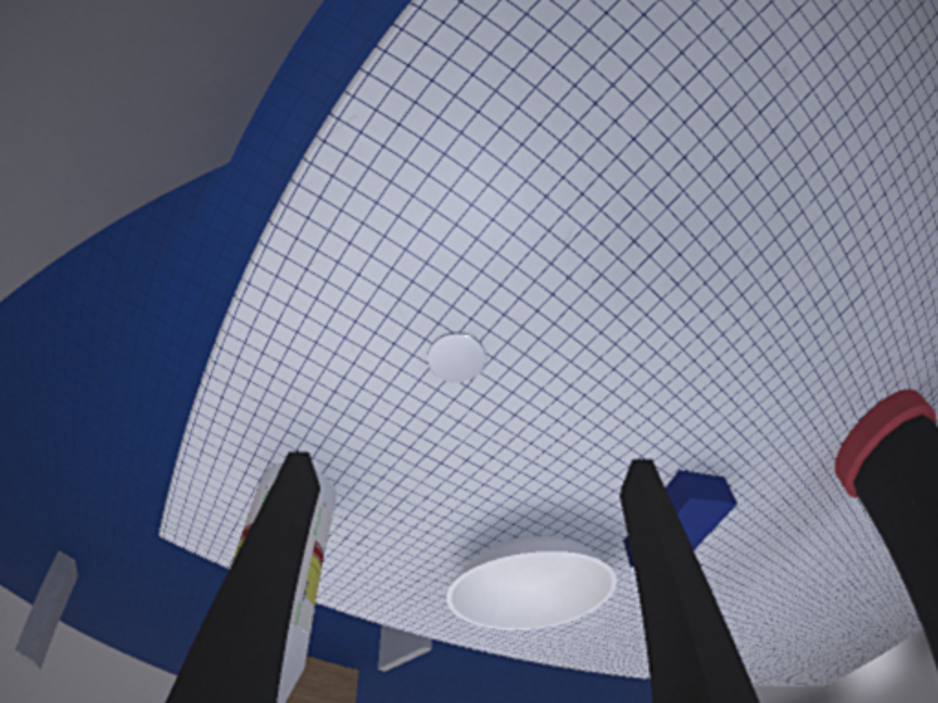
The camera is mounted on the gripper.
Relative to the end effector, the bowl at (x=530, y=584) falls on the right.
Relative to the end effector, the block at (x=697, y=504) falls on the right.
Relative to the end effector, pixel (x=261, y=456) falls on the left.
